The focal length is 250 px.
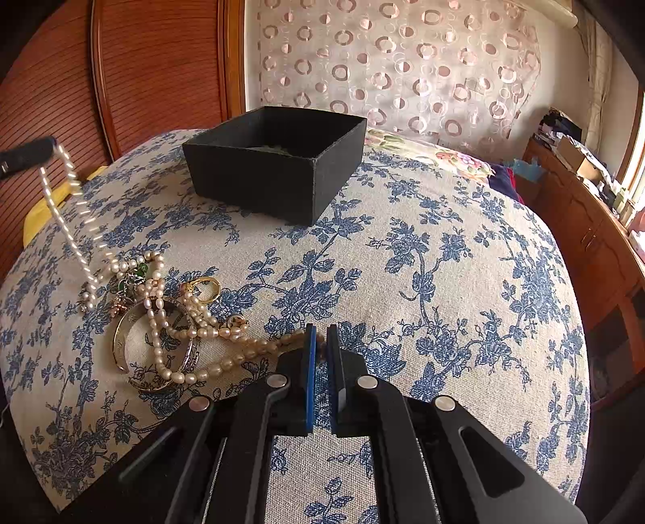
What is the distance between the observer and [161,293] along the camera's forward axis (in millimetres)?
127

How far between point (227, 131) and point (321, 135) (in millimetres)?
101

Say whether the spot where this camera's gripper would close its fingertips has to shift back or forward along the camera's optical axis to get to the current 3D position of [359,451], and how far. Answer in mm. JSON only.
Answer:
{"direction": "back", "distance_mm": 37}

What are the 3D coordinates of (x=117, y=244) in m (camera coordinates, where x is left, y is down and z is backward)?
(0.187, -0.026, -0.170)

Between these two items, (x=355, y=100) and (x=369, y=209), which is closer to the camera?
(x=369, y=209)

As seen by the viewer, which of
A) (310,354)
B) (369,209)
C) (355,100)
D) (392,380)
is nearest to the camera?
(310,354)

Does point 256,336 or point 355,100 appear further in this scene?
point 355,100

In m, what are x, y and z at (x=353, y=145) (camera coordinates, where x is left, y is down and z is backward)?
(-0.029, -0.113, -0.202)

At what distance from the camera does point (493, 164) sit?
103.4cm

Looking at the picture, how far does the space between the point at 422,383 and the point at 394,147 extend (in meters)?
1.147

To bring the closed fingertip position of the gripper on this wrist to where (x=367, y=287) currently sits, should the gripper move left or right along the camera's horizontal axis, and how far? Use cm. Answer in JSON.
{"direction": "right", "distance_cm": 2.7}

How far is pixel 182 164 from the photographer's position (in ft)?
0.861

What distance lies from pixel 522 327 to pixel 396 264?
11.0 cm

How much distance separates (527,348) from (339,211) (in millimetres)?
184

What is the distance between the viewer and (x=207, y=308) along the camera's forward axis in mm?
136

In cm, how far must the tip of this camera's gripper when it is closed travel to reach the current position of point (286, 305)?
3.0

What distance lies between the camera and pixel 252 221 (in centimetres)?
19.0

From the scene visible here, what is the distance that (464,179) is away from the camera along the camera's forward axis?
0.259 metres

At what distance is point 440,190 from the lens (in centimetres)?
24.0

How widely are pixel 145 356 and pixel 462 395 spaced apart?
182 mm

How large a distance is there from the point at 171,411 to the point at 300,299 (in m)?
0.099

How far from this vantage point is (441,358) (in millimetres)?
123

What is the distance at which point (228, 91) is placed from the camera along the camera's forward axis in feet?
3.419

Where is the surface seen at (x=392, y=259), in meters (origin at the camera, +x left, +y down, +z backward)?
(-0.050, -0.009, -0.170)

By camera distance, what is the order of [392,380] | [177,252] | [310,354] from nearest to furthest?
[310,354], [392,380], [177,252]

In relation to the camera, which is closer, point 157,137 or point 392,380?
point 392,380

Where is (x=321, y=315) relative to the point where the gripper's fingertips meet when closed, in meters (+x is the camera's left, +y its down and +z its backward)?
(0.001, -0.012, -0.010)
